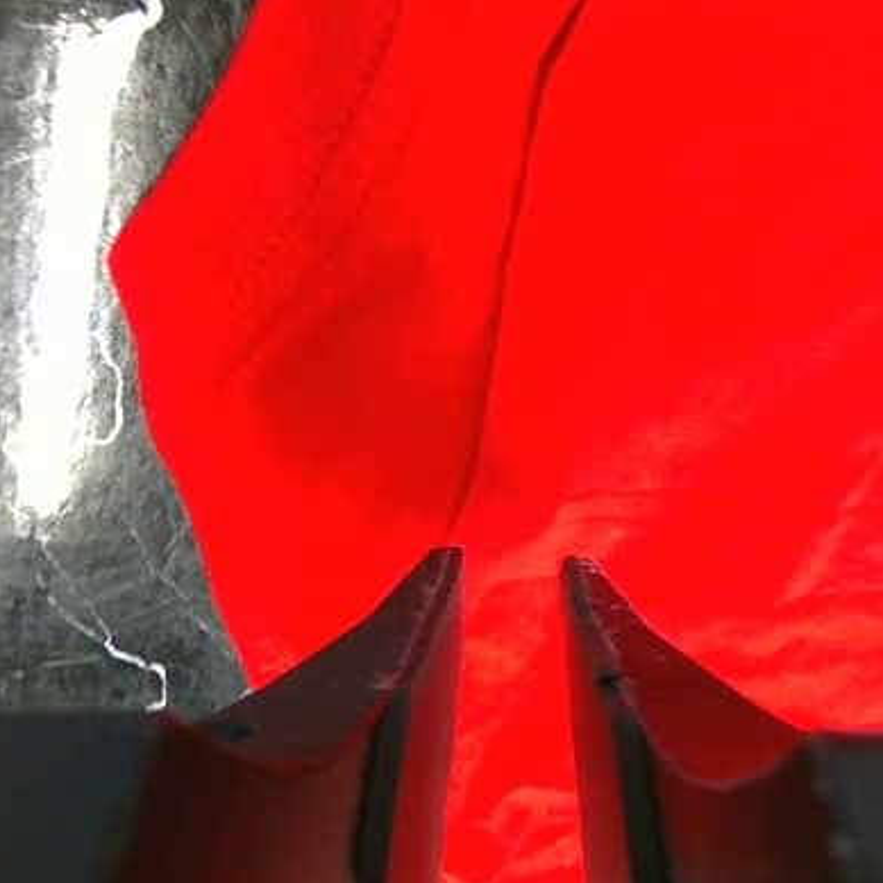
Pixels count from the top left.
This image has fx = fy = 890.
Q1. Could you work out how far sideways the hand has to go to line up with the red cloth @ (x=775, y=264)?
A1. right 4.5 cm

Q2. how far forward along the approach axis is the red cloth relative to the finger tips
A2. 4.3 cm

